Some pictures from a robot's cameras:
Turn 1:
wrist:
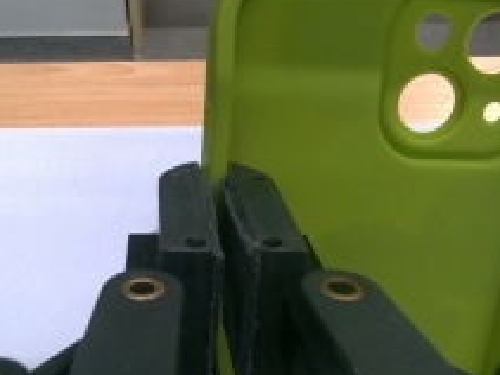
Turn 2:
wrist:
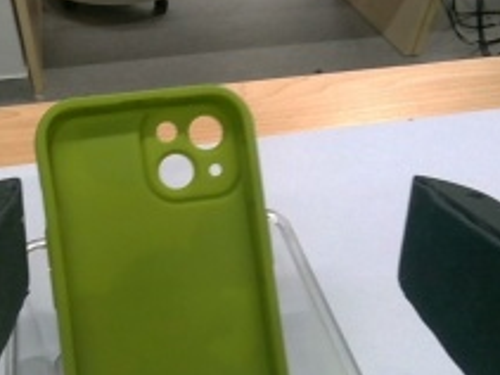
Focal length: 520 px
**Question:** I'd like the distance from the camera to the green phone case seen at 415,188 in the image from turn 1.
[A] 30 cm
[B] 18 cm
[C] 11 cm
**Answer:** [C] 11 cm

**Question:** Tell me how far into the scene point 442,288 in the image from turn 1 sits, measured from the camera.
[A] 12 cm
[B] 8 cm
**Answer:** [A] 12 cm

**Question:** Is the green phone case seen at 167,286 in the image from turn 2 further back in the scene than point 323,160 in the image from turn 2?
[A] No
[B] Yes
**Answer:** [A] No

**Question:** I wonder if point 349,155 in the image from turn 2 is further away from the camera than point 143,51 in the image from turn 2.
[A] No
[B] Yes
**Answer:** [A] No

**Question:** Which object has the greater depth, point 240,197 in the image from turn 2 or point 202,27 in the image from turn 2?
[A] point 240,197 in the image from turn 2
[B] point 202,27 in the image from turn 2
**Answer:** [B] point 202,27 in the image from turn 2

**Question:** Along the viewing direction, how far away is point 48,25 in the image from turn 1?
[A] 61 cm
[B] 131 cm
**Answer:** [B] 131 cm

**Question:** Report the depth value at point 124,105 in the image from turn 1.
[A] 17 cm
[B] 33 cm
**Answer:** [B] 33 cm

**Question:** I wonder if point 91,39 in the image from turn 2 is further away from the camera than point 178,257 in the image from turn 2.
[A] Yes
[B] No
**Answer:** [A] Yes

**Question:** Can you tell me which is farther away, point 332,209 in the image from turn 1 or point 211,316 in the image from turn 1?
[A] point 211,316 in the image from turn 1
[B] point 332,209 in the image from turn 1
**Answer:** [B] point 332,209 in the image from turn 1

